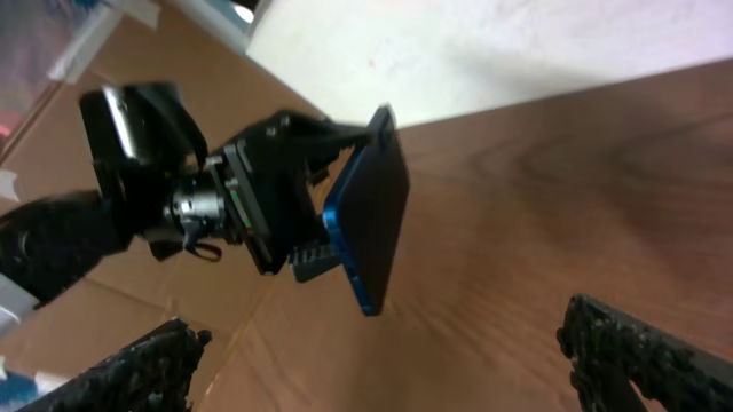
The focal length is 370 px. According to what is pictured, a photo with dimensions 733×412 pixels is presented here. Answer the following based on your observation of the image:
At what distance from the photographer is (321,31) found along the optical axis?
660mm

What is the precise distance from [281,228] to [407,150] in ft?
1.73

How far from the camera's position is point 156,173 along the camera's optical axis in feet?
0.93

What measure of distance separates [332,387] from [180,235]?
1.196 ft

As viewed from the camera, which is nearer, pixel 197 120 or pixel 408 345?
pixel 408 345

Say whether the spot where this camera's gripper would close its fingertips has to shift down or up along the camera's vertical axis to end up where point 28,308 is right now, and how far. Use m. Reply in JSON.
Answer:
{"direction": "down", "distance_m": 0.034}

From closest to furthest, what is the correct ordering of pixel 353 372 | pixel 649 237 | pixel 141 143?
pixel 141 143 < pixel 649 237 < pixel 353 372

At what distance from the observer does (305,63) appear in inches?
31.14

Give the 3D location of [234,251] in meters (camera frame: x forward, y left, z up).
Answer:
(0.924, 0.321, -0.117)

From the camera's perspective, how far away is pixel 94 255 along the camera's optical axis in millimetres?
253

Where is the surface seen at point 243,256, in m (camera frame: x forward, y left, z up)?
(0.935, 0.301, -0.133)

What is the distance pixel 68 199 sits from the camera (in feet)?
0.81

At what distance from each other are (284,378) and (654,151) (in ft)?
2.06

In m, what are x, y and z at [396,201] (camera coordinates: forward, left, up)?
(0.268, -0.024, 0.002)

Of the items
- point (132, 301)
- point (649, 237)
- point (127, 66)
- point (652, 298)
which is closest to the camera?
point (652, 298)

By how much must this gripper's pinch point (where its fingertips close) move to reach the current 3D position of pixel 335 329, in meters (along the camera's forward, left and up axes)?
(0.520, 0.046, -0.172)

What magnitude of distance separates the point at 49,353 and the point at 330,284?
620mm

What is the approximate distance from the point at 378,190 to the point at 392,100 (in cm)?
55.0

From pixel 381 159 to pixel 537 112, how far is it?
14.15 inches

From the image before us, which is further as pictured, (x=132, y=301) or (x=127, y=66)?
(x=132, y=301)

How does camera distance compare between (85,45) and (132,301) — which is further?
(132,301)

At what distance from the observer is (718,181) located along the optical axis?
0.977 ft

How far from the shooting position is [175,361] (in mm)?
88

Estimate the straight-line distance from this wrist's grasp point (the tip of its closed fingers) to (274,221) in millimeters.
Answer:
172

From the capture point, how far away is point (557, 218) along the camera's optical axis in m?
0.40

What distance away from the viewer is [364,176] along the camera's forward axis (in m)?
0.21

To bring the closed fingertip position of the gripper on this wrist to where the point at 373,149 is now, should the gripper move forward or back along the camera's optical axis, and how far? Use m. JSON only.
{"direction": "forward", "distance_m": 0.141}
